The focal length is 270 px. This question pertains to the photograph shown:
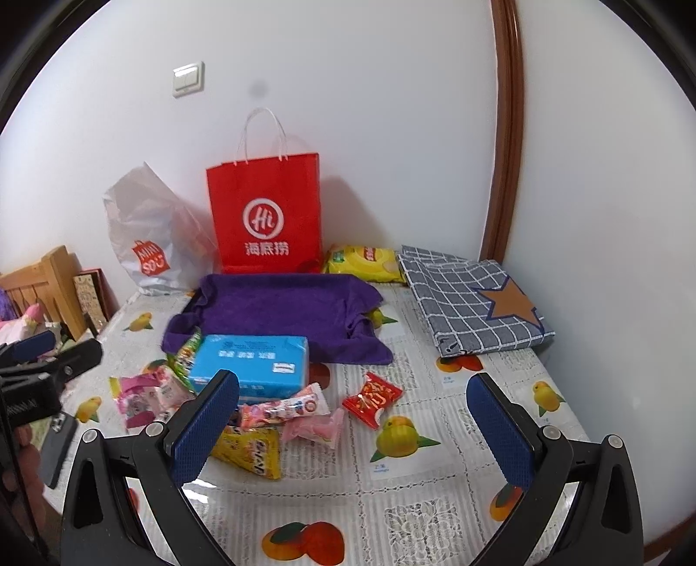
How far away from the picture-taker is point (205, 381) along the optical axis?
284mm

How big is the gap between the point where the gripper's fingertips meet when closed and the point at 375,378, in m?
0.238

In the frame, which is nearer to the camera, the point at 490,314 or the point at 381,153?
the point at 490,314

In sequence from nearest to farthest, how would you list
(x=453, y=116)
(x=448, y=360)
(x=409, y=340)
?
(x=448, y=360) → (x=409, y=340) → (x=453, y=116)

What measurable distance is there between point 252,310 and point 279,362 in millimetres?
213

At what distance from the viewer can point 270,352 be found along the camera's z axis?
0.326 metres

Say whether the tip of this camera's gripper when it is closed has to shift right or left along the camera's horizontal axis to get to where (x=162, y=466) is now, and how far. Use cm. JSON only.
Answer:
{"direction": "left", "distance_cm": 5.1}

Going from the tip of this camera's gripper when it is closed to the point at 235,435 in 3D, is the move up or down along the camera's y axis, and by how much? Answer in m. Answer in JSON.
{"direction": "down", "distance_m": 0.109}

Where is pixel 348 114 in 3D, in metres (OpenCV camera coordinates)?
(-0.010, -0.410, 0.506)

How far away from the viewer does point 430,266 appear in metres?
0.619

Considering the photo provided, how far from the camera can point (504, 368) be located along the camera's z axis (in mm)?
379

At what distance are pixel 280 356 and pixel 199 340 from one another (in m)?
0.129

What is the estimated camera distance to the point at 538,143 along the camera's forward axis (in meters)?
0.430

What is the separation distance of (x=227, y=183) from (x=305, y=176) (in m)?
0.156

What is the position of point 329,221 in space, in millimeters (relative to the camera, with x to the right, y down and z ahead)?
(-57, -183, 638)

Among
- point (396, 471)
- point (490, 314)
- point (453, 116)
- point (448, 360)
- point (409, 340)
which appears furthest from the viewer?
point (453, 116)

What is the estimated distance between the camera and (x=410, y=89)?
47.7cm

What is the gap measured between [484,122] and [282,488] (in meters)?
0.821

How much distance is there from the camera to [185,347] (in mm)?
328

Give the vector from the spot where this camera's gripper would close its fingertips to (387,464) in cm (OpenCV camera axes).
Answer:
(3.7, 15.2, 12.8)

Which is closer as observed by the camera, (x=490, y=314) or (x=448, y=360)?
(x=448, y=360)

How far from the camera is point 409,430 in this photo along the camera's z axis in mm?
298

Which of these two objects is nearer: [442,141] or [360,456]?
[360,456]

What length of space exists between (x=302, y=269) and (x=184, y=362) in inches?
12.26

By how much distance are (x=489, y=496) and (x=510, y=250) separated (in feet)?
1.964

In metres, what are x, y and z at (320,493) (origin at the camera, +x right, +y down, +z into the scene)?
(-0.034, 0.206, 0.223)

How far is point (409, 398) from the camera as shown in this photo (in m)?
0.340
